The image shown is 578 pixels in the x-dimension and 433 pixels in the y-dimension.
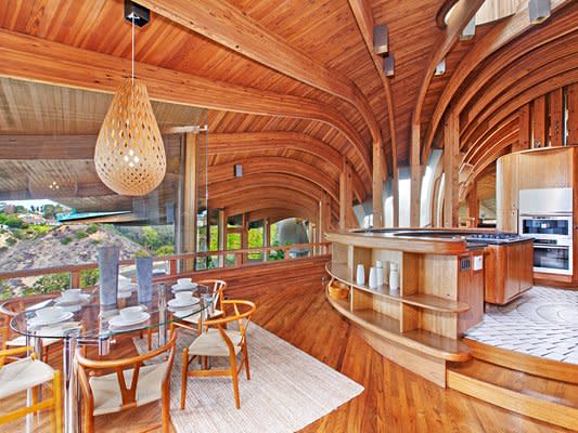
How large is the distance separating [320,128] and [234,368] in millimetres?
5919

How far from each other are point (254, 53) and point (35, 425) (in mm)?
3620

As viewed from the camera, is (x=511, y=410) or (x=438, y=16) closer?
(x=511, y=410)

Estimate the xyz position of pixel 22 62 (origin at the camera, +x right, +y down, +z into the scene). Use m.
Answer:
(-2.18, -1.26, 2.60)

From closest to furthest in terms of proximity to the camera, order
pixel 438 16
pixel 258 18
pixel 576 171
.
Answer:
pixel 258 18 → pixel 438 16 → pixel 576 171

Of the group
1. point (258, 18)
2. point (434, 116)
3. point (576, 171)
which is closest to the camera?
point (258, 18)

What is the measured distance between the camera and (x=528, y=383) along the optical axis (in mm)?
2495

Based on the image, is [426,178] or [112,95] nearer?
[112,95]

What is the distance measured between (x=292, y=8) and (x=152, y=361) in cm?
388

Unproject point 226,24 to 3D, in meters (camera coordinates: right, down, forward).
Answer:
(-0.57, -1.75, 2.88)

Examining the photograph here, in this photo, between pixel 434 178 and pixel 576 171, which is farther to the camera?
pixel 434 178

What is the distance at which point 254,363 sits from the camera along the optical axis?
3223 millimetres

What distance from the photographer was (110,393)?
6.52ft

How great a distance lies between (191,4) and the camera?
8.49 ft

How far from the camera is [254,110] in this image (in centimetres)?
439

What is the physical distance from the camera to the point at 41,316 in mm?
2134

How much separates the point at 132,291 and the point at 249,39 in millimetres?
2673

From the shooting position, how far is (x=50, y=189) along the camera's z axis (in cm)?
332

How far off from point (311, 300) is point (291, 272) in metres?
1.00

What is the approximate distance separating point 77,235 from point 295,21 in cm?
337

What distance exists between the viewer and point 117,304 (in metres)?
2.54

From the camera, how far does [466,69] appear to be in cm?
562

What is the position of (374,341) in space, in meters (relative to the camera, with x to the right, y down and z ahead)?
(0.97, 1.41, 3.57)
